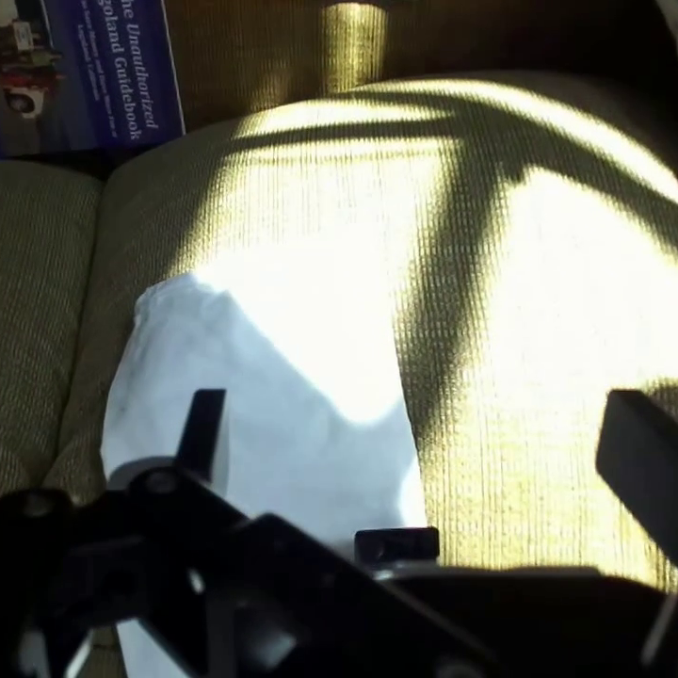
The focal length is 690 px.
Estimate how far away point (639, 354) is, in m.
0.407
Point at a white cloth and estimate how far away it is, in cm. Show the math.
Pixel: (267, 326)
Endpoints: (102, 444), (400, 386)
Span in the image = √((400 - 102)² + (444 - 386)²) = 304 px
Actual span ≈ 17.8 cm
Distance from the camera = focal length × actual span / span in the image = 690 × 17.8 / 304 = 40.4 cm
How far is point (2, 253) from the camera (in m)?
0.547
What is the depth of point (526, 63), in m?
0.614
